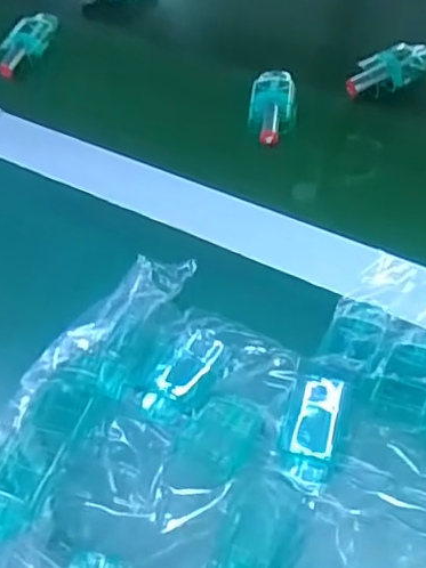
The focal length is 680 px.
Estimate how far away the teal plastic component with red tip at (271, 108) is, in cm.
54.6
